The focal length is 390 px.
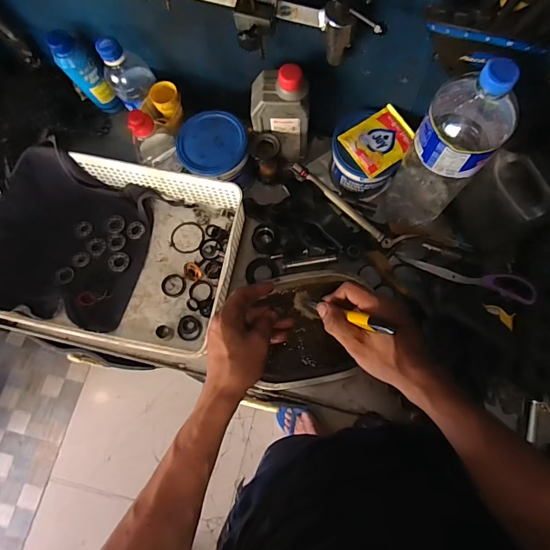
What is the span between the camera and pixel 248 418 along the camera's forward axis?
1361 mm

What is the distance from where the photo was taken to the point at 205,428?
41.7 cm

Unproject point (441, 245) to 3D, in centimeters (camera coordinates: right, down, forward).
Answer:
(26.0, -4.6, 59.1)

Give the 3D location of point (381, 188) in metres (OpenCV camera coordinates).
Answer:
(0.175, -0.141, 0.624)

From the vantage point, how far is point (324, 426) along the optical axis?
4.227ft

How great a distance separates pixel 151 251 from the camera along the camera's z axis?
0.62m

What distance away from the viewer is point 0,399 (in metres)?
1.45

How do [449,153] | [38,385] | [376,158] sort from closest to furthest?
1. [449,153]
2. [376,158]
3. [38,385]

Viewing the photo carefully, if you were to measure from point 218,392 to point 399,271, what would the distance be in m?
0.33

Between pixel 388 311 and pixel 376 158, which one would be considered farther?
pixel 376 158

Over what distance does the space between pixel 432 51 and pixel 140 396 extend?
1368 mm

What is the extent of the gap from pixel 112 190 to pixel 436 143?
49.0 cm

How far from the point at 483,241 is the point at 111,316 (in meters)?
0.56

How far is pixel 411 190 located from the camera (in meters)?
0.59

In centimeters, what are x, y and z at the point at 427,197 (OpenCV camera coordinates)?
(24.8, -12.5, 61.3)

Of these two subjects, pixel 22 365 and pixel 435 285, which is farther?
pixel 22 365

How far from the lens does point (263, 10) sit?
0.42 metres

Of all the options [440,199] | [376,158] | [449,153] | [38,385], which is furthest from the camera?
[38,385]

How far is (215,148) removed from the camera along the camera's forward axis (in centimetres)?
56.5

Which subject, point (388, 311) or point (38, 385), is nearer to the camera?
point (388, 311)

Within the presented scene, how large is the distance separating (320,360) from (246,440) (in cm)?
89.1

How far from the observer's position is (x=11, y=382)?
146.5 centimetres

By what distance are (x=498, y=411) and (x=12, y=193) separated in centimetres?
75.3
